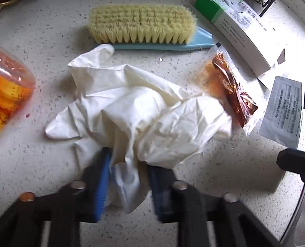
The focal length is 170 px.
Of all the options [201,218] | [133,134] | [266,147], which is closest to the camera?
[201,218]

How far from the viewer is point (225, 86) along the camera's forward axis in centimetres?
13.1

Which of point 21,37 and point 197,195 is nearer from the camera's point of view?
point 197,195

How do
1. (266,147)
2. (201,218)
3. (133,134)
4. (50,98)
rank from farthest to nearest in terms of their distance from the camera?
(266,147)
(50,98)
(133,134)
(201,218)

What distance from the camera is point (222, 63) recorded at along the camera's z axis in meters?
0.138

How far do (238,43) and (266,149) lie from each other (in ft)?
0.361

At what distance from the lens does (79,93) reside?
11.5 cm

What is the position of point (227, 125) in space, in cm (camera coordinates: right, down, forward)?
(5.0, 0.2, 10.5)

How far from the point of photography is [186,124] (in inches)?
3.62

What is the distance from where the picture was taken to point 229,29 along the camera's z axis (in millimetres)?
142

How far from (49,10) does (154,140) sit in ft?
0.569

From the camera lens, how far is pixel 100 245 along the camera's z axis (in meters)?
0.110

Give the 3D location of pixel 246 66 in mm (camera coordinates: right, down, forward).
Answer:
(101, -56, 151)

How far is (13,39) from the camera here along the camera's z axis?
11.6 cm

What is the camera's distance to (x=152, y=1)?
0.145m

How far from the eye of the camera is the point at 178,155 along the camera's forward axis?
9.2 centimetres

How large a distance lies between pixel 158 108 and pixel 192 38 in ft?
0.231

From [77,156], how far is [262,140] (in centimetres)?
16.7

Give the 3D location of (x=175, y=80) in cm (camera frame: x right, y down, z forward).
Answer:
(2.0, -3.5, 13.5)

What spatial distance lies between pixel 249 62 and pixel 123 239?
0.200 meters

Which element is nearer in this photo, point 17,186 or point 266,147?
point 17,186

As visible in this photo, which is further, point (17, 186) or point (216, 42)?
point (216, 42)

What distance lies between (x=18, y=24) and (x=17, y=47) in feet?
0.114
